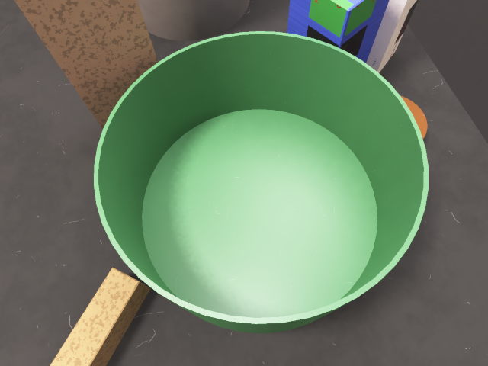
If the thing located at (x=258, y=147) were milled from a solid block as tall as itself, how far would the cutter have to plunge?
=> 9.0 cm
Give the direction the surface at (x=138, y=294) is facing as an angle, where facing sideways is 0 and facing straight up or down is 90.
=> 0°
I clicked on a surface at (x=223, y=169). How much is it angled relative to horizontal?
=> 0°
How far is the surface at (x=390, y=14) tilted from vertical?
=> 0°
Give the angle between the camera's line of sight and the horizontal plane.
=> 64°
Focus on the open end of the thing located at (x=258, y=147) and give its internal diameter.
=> 20.1 cm
